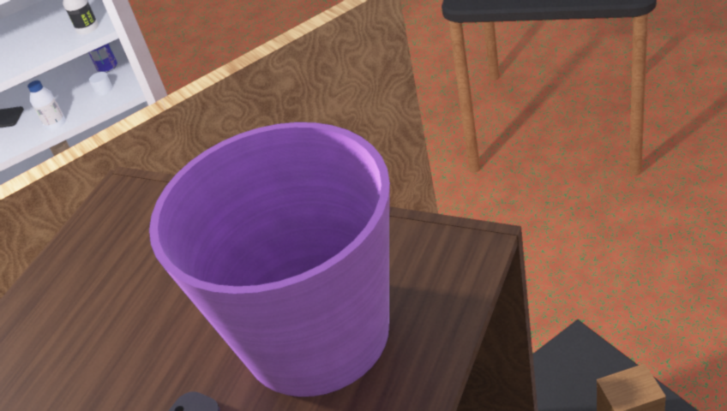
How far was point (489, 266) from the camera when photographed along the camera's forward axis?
37.3cm

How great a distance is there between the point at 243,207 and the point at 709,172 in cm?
185.5

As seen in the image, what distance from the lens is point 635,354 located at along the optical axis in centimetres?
169.0

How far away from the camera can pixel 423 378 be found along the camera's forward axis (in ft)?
1.108

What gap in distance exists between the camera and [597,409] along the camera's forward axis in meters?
0.858

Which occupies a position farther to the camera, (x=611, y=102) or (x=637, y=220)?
(x=611, y=102)

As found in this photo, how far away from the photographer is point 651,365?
5.466ft

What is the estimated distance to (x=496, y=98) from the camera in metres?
2.351

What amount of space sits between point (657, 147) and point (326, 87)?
138.4 centimetres

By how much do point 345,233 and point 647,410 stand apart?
0.551m

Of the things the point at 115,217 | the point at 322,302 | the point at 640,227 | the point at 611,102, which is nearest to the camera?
the point at 322,302

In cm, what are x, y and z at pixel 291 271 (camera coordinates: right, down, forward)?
(-3.1, 2.9, 37.8)

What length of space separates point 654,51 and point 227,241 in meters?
2.231

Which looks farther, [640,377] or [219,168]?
[640,377]

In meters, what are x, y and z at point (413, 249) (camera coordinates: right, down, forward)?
(0.022, 0.020, 0.389)

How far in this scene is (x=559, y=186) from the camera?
206.4 cm

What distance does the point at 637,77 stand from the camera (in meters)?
1.855
